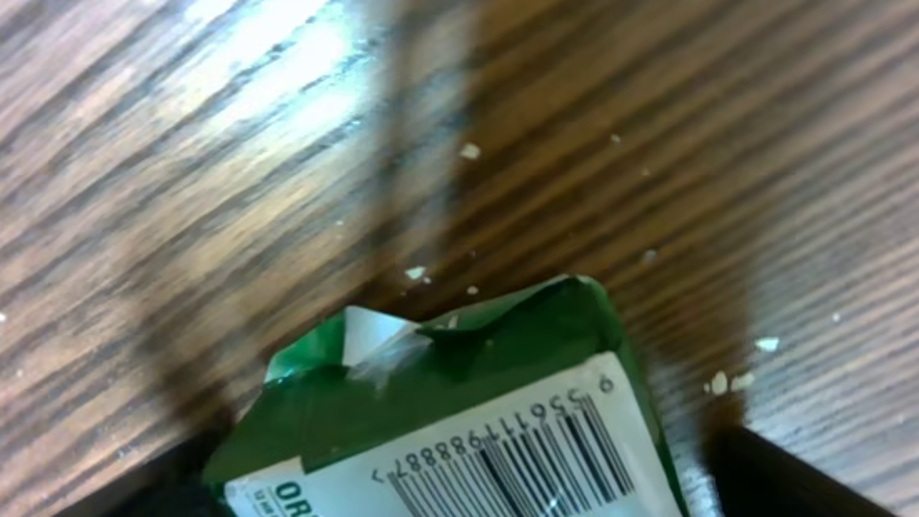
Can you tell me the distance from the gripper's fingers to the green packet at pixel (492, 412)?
Around 4.0cm, I'd say.
